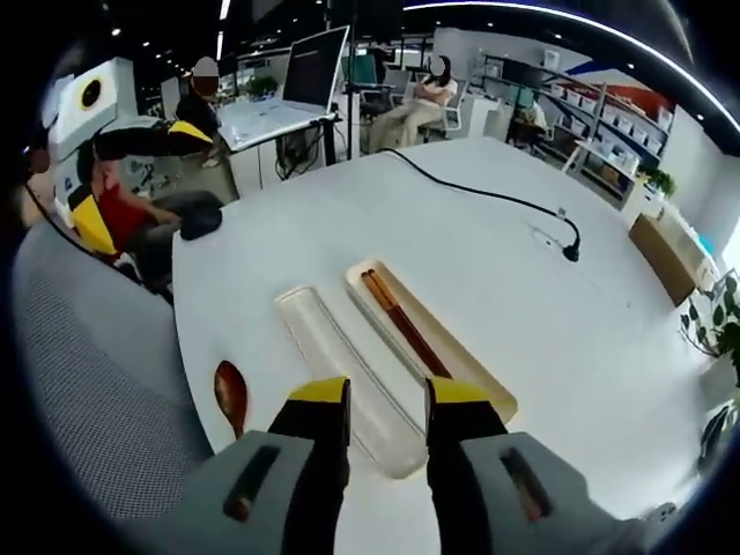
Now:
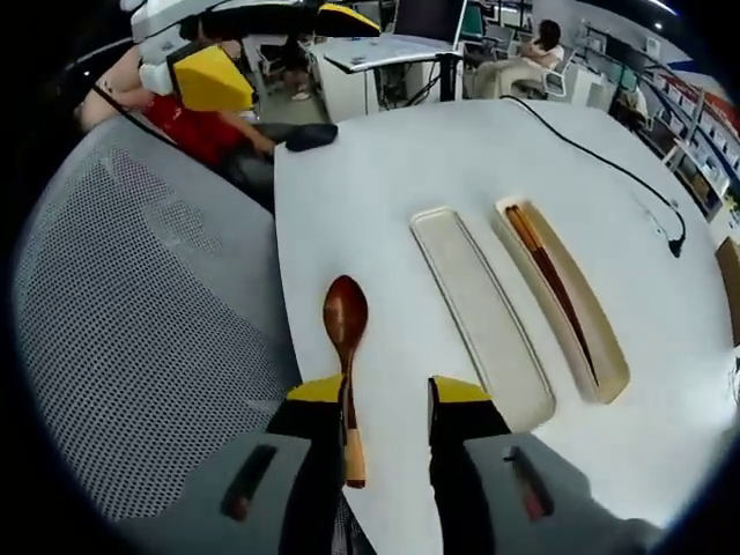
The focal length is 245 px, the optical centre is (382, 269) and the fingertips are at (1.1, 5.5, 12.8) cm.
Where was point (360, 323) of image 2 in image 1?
[242, 400]
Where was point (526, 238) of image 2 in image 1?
[382, 300]
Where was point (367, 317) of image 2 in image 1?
[246, 394]
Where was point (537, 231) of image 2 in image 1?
[392, 291]
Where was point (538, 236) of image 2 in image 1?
[393, 295]
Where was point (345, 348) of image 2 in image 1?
[235, 420]
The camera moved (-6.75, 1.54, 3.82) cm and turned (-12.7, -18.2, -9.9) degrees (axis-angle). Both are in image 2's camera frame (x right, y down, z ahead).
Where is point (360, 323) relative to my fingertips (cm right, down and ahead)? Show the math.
Same point in image 1: (242, 400)
Lens distortion: too large to triangulate
Depth ≈ 20.1 cm
Right of the camera = (x - centre x) * depth / focal length = (360 - 382) * 20.1 / 245 = -1.8 cm
Down from the camera = (y - centre y) * depth / focal length = (323 - 269) * 20.1 / 245 = 4.4 cm
Offset = (right, down, depth) - fingertips = (-1.8, 4.4, 20.1) - (1.1, 5.5, 12.8) = (-2.9, -1.1, 7.3) cm
Would the fingertips close on that exact spot? no
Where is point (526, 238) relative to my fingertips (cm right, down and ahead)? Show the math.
Same point in image 1: (382, 300)
Lens distortion: too large to triangulate
Depth ≈ 22.9 cm
Right of the camera ≈ 15.4 cm
Down from the camera ≈ -3.3 cm
Offset = (right, down, depth) - fingertips = (15.4, -3.3, 22.9) - (1.1, 5.5, 12.8) = (14.3, -8.8, 10.1) cm
Would the fingertips close on that exact spot? no
